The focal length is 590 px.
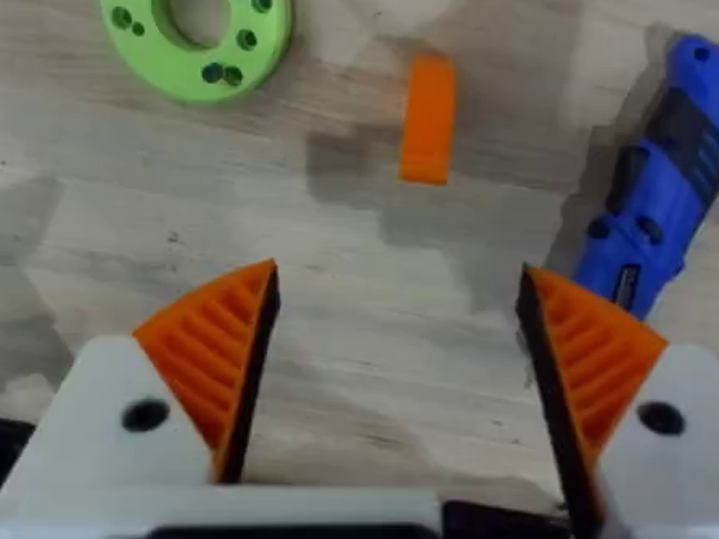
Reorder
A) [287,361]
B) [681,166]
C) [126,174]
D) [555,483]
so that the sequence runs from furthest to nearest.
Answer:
[555,483] → [287,361] → [126,174] → [681,166]

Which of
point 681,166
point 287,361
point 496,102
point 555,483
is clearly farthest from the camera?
point 555,483

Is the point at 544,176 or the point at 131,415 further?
the point at 544,176

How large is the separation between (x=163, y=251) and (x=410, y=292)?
0.153 m

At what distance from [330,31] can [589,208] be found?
0.568 ft

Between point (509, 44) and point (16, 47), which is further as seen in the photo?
point (16, 47)

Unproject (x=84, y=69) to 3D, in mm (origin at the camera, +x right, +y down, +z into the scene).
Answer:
(-147, -107, 321)

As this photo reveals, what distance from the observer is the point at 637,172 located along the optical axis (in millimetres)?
289

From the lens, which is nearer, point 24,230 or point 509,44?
point 509,44

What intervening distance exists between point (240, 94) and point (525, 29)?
148mm

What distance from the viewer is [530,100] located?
1.008 feet

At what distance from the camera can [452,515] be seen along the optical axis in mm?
426

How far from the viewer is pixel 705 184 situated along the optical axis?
0.281 m

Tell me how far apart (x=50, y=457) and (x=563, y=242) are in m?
0.295

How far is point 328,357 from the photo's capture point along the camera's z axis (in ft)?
1.281

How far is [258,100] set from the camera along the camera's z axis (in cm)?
32.0

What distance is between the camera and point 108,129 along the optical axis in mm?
334

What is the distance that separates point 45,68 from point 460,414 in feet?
1.067

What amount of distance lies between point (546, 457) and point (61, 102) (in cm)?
38.1

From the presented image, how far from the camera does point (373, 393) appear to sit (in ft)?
1.314

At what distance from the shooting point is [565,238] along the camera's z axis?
34.0 centimetres

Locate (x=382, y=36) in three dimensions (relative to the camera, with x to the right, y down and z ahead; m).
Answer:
(0.012, -0.120, 0.300)

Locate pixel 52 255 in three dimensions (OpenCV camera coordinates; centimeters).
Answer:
(-18.9, -0.9, 37.3)
